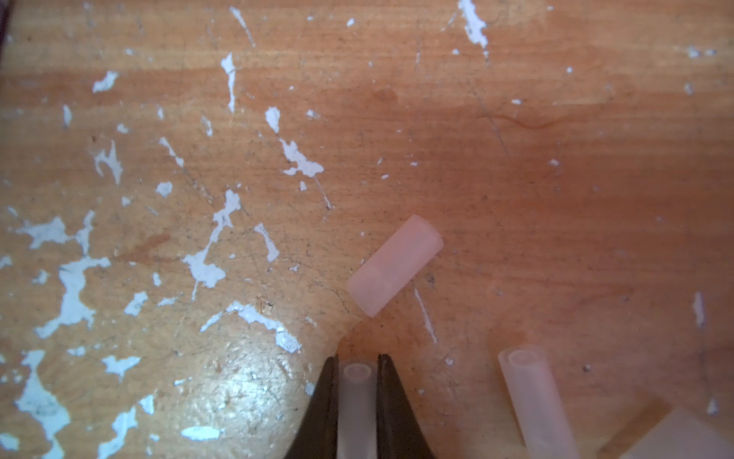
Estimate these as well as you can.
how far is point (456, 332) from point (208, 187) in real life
About 0.111 m apart.
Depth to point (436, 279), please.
Roughly 0.100 m from the viewpoint.
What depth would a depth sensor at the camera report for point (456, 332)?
0.099 m or so.
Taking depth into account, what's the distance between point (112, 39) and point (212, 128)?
Just about 0.057 m.
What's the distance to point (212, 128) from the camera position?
It's 0.105 m away.
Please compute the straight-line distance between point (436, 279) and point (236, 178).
Around 0.088 m.
